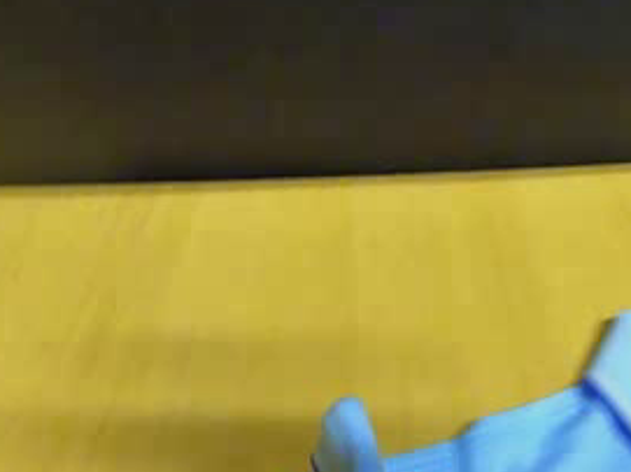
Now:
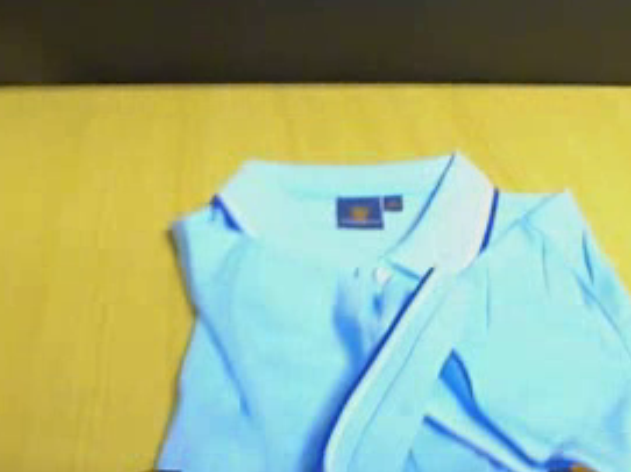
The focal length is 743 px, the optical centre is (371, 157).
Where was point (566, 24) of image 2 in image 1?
out of view
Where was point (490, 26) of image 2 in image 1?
out of view
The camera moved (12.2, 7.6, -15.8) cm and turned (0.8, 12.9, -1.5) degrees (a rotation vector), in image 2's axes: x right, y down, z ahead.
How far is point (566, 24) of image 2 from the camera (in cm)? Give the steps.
Same point in image 1: out of view, so can't triangulate
Estimated depth: about 56.7 cm
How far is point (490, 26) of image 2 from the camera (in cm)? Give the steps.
Same point in image 1: out of view, so can't triangulate
Estimated depth: about 55.5 cm
